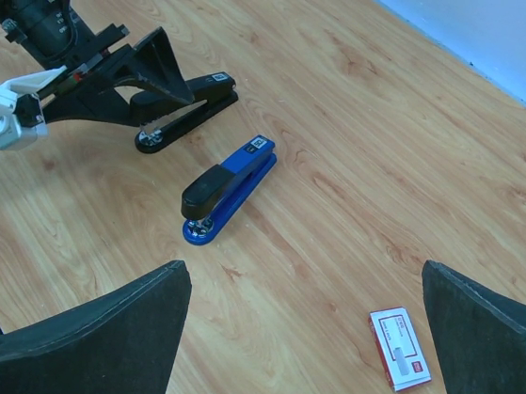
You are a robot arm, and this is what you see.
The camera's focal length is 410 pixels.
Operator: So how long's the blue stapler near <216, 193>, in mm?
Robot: Approx. 146 millimetres
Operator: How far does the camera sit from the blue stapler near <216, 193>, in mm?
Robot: Approx. 411 millimetres
